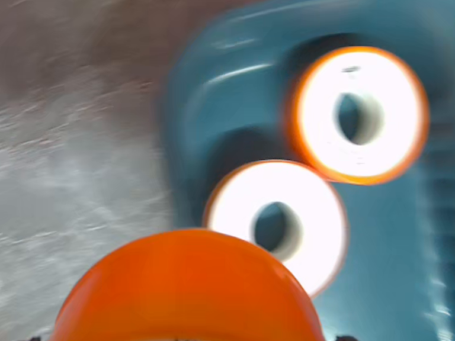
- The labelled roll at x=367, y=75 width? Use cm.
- Close to 7.7 cm.
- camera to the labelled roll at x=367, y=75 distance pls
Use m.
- 0.215 m or so.
